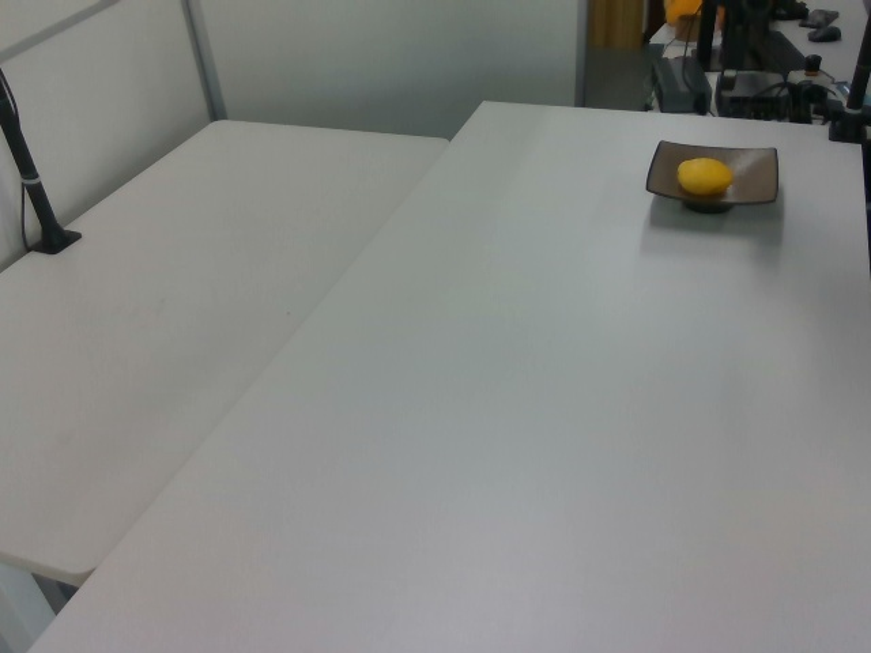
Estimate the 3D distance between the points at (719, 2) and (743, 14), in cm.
3.9
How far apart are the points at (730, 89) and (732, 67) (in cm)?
5.2
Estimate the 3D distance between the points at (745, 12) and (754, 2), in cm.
1.8
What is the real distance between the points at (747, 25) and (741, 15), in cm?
3.0
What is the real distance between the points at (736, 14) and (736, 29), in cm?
3.0
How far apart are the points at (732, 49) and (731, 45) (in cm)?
0.6
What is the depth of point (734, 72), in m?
1.214
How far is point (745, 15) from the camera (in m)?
1.175
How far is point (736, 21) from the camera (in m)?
1.183
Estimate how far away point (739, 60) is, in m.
1.183
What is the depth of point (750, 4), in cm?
116.4
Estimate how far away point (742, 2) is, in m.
1.162
